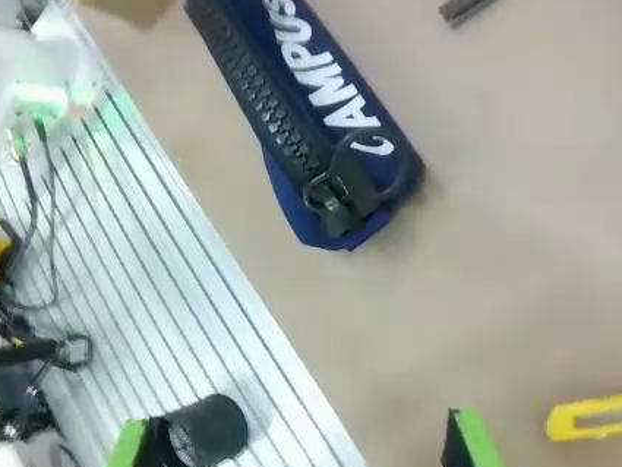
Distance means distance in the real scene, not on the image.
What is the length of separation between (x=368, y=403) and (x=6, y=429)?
0.562 m

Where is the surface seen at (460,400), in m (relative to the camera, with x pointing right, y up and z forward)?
(0.098, -0.105, 0.317)

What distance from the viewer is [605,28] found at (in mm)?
279

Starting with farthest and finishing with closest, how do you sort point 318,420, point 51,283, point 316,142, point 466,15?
point 51,283
point 318,420
point 466,15
point 316,142

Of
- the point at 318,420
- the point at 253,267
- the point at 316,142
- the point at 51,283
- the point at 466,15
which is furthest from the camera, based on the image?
the point at 51,283

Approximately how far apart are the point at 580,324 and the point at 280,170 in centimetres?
20.1

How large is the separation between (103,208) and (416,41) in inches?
19.08

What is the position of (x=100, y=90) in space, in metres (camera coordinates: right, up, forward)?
(-0.287, 0.204, 0.670)

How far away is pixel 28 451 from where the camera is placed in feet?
2.053

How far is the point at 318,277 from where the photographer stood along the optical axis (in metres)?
0.365

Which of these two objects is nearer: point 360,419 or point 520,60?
point 520,60

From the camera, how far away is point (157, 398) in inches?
24.06

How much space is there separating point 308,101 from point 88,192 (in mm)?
466

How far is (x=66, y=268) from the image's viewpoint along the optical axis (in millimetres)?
692

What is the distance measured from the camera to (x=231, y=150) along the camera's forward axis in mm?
400

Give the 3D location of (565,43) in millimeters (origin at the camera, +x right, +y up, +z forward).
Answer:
(161, 122, 292)

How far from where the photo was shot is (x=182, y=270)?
0.598 metres

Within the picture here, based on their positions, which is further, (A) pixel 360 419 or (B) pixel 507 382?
(A) pixel 360 419

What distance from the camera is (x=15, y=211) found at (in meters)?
0.756

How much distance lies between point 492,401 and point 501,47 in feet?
0.738

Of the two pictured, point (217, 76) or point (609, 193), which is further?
point (217, 76)

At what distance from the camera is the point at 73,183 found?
690 mm

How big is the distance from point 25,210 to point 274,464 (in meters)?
0.543
